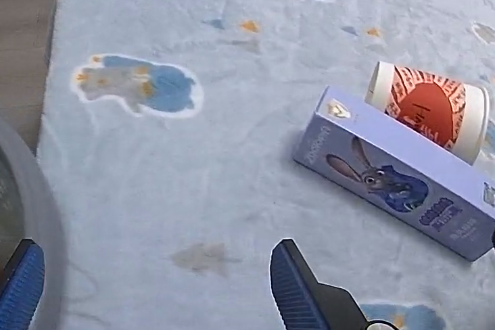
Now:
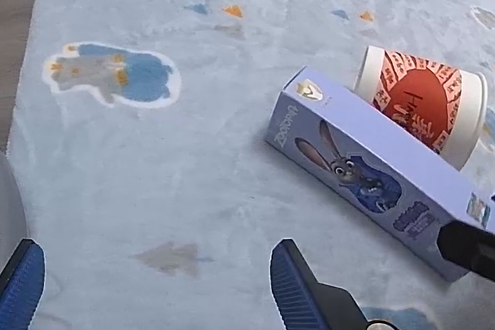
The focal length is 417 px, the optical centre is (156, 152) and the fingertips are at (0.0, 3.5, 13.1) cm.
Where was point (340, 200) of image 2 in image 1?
[365, 204]
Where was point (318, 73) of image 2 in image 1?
[337, 89]
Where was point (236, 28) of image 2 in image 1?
[253, 42]
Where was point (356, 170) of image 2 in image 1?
[385, 177]
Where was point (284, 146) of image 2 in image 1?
[314, 162]
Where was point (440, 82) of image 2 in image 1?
[446, 95]
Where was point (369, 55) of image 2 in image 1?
[380, 70]
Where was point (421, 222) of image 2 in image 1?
[445, 215]
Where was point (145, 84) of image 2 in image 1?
[170, 95]
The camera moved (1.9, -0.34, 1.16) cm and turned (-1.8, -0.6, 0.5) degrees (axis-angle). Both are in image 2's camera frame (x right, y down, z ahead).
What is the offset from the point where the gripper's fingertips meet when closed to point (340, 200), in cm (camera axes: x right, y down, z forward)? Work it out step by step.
In image 1: (365, 204)
Lens distortion: too large to triangulate
Estimated depth ≈ 22.1 cm
Right of the camera ≈ 10.5 cm
Down from the camera ≈ 2.7 cm
From the fingertips = (right, down, depth) - fingertips = (10.5, 2.7, 22.1) - (0.0, 3.5, 13.1) = (10.5, -0.8, 9.0) cm
If I closed now, would that point be between the fingertips? no
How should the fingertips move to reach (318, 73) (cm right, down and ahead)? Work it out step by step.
In image 1: (337, 89)
Lens distortion: too large to triangulate
Estimated depth ≈ 21.7 cm
Right of the camera ≈ 9.0 cm
Down from the camera ≈ -4.4 cm
From the fingertips = (right, down, depth) - fingertips = (9.0, -4.4, 21.7) - (0.0, 3.5, 13.1) = (9.0, -7.9, 8.6) cm
If I closed now, would that point be between the fingertips? no
